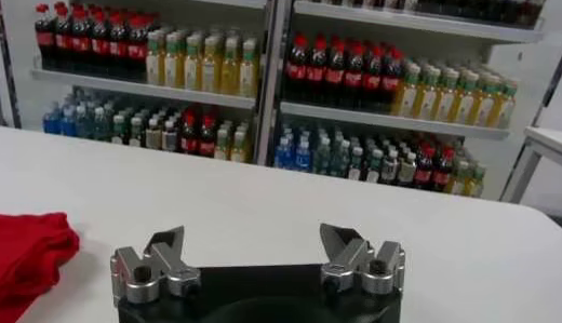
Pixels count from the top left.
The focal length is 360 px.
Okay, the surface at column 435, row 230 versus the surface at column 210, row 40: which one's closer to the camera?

the surface at column 435, row 230

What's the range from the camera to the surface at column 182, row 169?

0.58 metres

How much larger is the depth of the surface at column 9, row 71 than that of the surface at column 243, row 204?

0.79 metres

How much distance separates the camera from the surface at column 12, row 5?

1.78 metres

